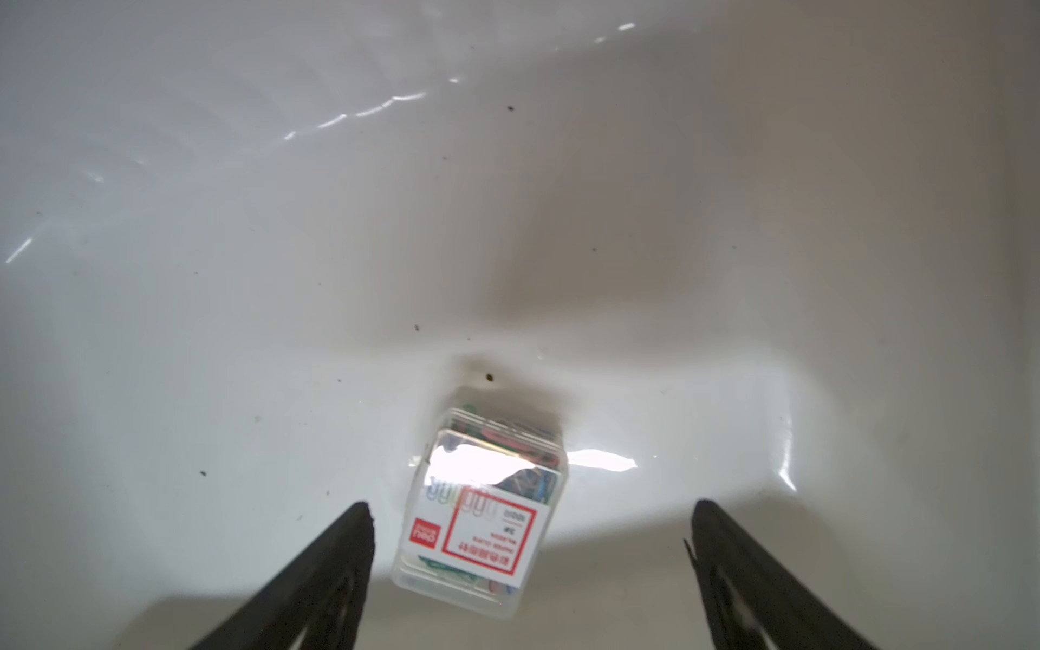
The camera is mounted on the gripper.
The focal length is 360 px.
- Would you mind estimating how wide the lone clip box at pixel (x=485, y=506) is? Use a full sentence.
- The lone clip box at pixel (x=485, y=506) has a width of 53 mm.
